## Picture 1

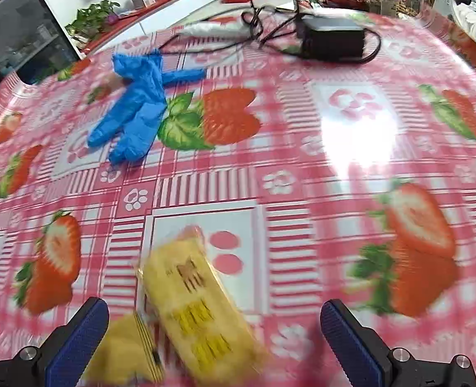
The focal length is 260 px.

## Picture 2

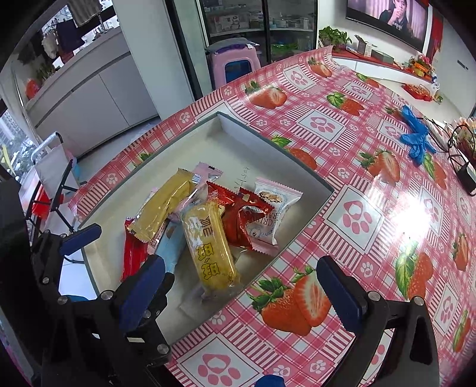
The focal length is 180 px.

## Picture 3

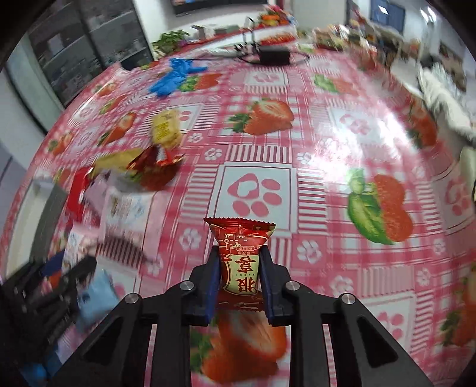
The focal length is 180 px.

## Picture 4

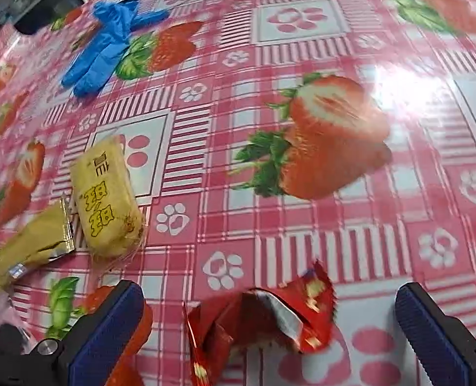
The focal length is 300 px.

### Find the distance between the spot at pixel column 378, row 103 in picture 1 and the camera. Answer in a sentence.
It's 7.4 in away.

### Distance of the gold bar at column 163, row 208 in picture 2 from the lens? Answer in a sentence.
The camera is 6.9 in from the gold bar at column 163, row 208 in picture 2.

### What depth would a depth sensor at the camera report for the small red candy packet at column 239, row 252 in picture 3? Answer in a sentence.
I'd say 4.1 in.

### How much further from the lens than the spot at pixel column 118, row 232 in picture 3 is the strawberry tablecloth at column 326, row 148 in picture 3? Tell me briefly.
About 1.7 in further away.

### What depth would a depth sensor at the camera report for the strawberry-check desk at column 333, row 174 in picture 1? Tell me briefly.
6.1 in or so.

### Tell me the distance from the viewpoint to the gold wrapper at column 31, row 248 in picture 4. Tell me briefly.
Around 6.3 in.

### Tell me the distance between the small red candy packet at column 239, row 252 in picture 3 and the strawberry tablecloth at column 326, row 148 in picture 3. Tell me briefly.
Straight line: 5.8 in.

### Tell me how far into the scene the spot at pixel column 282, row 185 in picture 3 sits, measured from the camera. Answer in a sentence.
Its depth is about 6.3 in.

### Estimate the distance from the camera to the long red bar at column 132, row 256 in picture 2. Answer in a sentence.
That's 6.8 in.

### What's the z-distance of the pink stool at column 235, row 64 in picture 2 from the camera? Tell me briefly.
36.1 in or so.

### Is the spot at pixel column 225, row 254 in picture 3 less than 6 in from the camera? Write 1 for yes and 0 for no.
1

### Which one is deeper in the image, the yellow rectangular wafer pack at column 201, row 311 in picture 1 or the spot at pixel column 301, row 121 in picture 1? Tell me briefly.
Probably the spot at pixel column 301, row 121 in picture 1.

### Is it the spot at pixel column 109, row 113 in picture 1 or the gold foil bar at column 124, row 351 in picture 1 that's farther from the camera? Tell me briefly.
The spot at pixel column 109, row 113 in picture 1.

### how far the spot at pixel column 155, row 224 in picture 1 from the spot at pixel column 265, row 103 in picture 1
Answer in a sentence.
I'd say 5.1 in.

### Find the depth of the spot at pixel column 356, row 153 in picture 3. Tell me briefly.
Estimated at 6.7 in.

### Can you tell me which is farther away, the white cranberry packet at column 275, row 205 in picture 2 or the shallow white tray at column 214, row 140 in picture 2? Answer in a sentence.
I think the shallow white tray.

